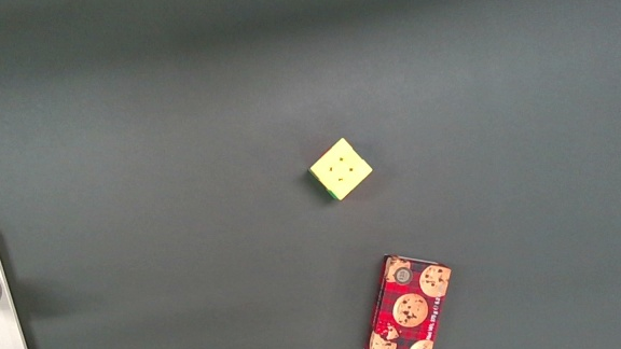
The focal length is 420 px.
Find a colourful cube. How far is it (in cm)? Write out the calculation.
Location: (339, 168)
Opposite edges: (323, 185), (357, 154)
Size in pixels = sqrt((357 - 323)**2 + (185 - 154)**2) = 46 px
Actual size ~ 5.8 cm
Distance = focal length * actual size / size in pixels = 420 * 5.8 / 46 = 53.0 cm
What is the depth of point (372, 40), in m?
0.557
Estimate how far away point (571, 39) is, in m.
0.561
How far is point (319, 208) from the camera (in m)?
0.588
